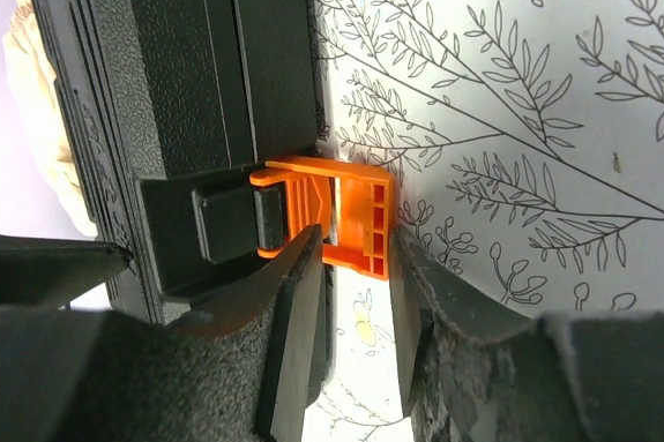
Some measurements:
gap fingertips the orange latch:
0.014m
